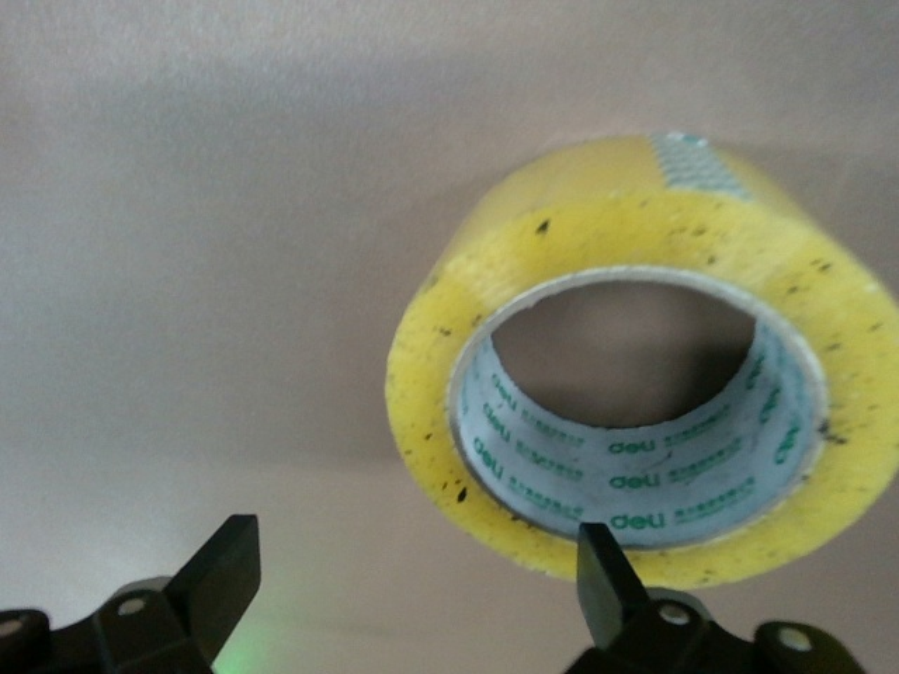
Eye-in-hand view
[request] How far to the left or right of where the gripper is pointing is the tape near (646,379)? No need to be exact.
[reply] right by 7cm
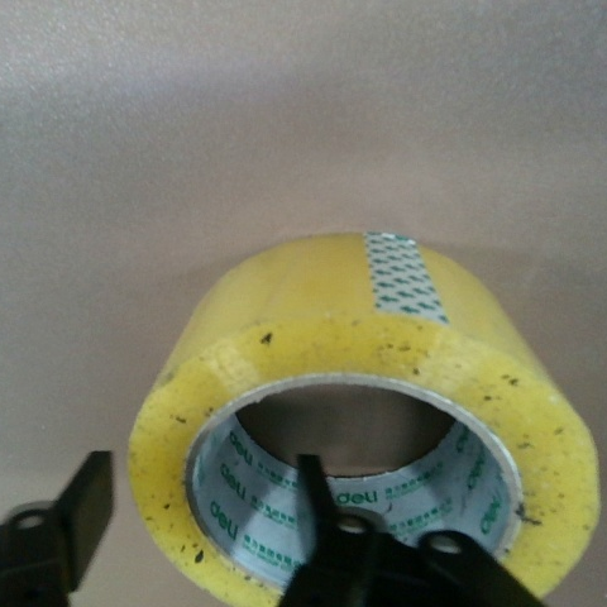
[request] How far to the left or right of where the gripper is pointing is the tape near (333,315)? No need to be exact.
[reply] right by 3cm
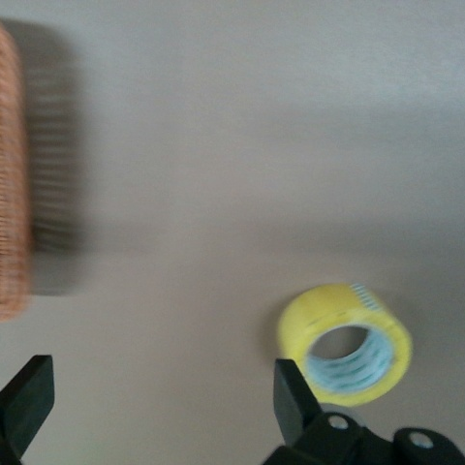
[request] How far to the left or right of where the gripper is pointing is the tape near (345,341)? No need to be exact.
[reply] right by 18cm
